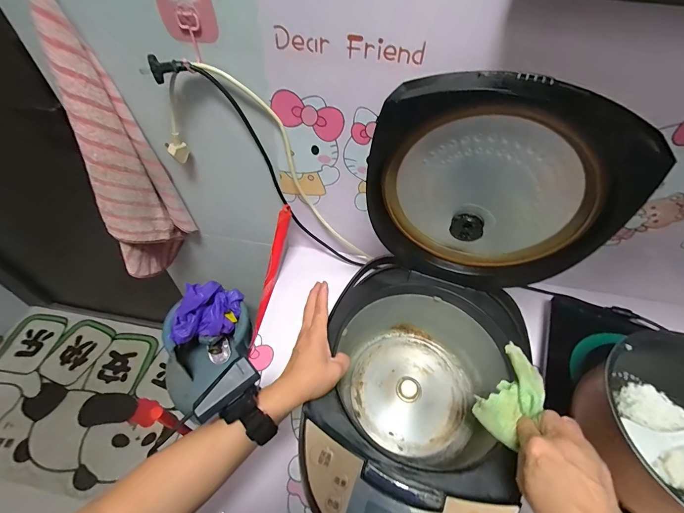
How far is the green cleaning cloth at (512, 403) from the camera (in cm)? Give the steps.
Edge pixels: (534, 365), (490, 433)
Real size ≈ 9.2 cm
Size in the image = √((534 − 490)² + (433 − 365)²) = 81 px
Focal length ≈ 340 px
Depth = focal length × real size ÷ size in the image = 340 × 9.2 ÷ 81 = 38.6 cm
